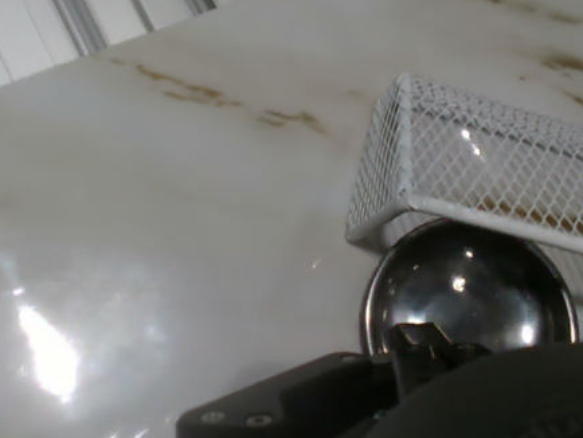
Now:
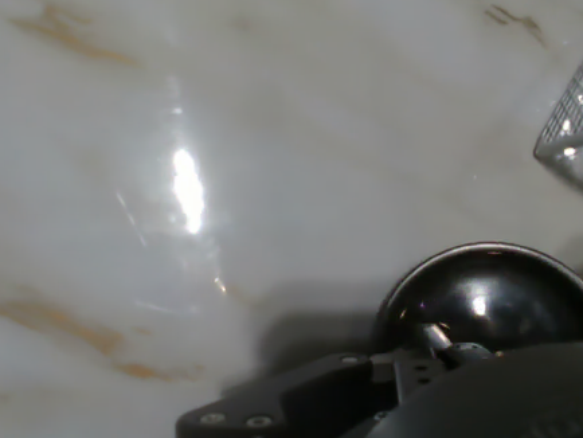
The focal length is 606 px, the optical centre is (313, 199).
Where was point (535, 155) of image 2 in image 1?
[347, 240]
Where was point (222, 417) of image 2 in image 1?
on the gripper
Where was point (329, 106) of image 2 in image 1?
[127, 259]
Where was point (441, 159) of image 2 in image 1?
[258, 274]
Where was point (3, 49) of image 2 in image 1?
out of view
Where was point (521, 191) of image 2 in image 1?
[347, 279]
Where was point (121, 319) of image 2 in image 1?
out of view
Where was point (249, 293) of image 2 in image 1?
out of view
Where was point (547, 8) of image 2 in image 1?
[317, 99]
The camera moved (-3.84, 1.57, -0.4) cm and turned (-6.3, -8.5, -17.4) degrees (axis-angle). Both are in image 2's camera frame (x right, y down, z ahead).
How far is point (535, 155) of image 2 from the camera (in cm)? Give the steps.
Same point in image 1: (347, 240)
Lens distortion: small
Without the rotation = (347, 240) rotated by (6.3, 8.5, 17.4) degrees = (433, 196)
Parallax in x = 433 − 535 = -102 px
Pixels from centre = 433 − 313 = 120 px
Depth = (focal length × move right − pixels from centre × move ahead) ÷ parallax = (606 × (-3.84) − 120 × (-0.4)) ÷ (-102) = (-2327.04 − (-48)) ÷ (-102) = -2279.04 ÷ (-102) = 22.3 cm
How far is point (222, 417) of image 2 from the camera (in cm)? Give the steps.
Same point in image 1: it moves with the camera, so can't triangulate
Depth by eye ≈ 11.0 cm
